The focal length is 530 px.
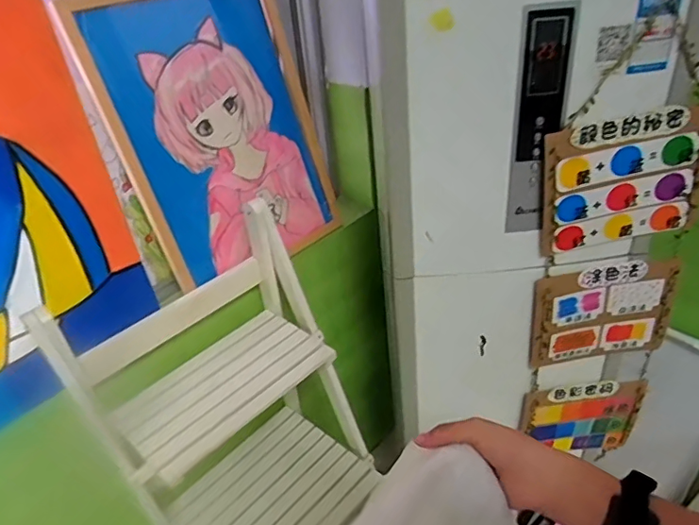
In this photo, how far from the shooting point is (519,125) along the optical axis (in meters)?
0.869

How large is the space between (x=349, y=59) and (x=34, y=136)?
29.34 inches

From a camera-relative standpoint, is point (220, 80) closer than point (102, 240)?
No

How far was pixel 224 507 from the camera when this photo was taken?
3.600ft

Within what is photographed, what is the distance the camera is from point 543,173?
918 mm

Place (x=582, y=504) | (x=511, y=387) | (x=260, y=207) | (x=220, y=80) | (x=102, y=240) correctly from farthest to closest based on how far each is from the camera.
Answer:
1. (x=511, y=387)
2. (x=220, y=80)
3. (x=260, y=207)
4. (x=102, y=240)
5. (x=582, y=504)

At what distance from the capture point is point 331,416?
4.138ft

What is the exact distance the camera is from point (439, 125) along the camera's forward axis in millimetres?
870

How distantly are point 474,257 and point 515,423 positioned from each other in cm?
49.0

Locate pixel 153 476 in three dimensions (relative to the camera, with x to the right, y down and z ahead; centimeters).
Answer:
(-31.1, 33.9, 86.0)

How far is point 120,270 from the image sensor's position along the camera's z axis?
2.989ft

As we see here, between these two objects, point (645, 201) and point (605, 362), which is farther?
point (605, 362)

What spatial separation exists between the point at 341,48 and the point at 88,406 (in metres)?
0.931

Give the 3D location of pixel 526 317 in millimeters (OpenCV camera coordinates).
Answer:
(372, 116, 1100)

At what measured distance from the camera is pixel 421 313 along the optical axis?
107.8 cm

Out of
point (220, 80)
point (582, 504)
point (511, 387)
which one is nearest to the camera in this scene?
point (582, 504)

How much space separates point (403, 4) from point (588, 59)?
32.6cm

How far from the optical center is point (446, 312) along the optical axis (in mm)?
1086

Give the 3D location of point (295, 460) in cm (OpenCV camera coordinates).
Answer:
(-12.1, 44.8, 121.2)

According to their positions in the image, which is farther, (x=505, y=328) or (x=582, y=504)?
(x=505, y=328)

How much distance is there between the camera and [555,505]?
44.9 centimetres

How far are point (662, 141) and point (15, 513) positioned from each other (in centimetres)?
141.4

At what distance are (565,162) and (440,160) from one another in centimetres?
22.4
